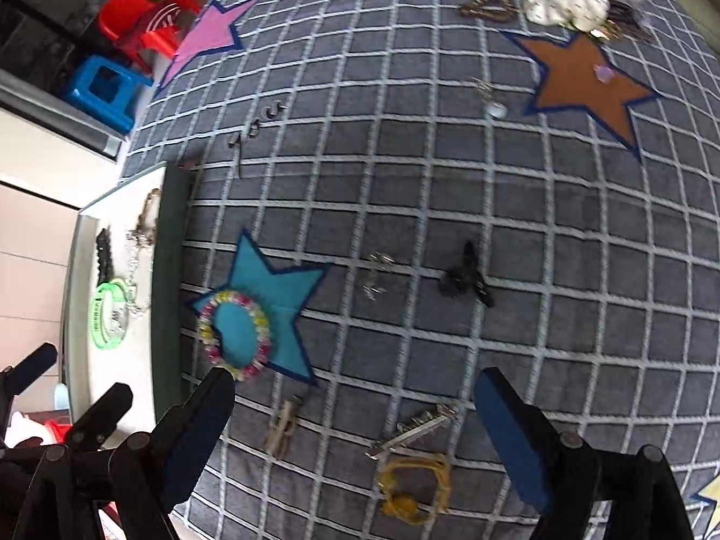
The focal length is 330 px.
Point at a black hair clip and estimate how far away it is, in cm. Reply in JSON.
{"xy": [464, 276], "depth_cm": 19.8}
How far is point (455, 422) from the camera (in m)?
0.189
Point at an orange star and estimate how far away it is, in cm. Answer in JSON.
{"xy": [580, 78], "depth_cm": 18.6}
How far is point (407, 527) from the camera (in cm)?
18.5
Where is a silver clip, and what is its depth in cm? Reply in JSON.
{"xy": [425, 422], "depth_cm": 19.1}
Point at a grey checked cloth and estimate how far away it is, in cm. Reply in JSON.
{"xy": [633, 318], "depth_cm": 15.9}
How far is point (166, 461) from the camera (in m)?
0.063
